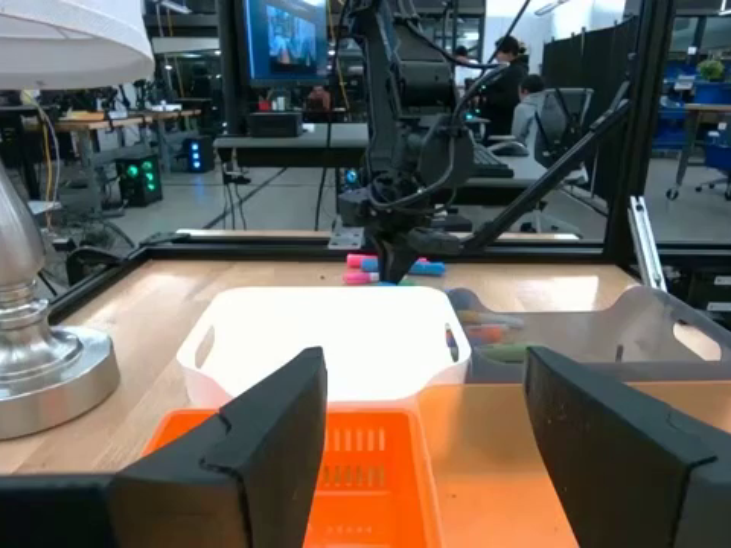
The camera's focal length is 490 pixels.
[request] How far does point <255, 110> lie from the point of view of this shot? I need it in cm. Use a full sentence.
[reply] The range from the camera to point <255, 110> is 114.4 cm.
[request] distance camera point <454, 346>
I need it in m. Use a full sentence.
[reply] Relative to the camera, point <454, 346> sits at a depth of 0.366 m.
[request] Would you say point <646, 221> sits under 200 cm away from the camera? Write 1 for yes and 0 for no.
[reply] 1
